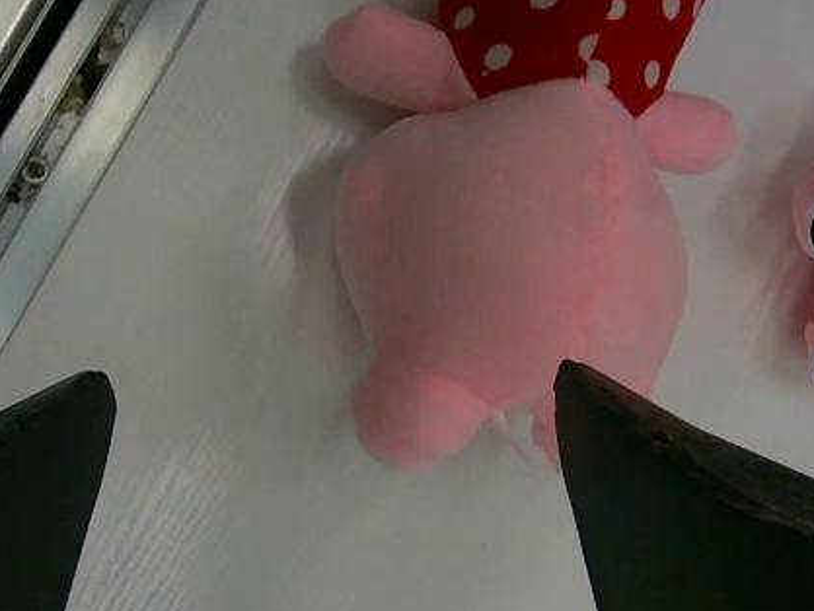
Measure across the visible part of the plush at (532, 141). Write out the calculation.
Physical size ≈ 11.9 cm
Edges: (360, 151), (732, 130)
Size in the image = sqrt((732 - 360)^2 + (151 - 130)^2) = 373 px
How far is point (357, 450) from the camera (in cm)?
27.6
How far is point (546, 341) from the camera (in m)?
0.20
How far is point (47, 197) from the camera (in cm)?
24.7
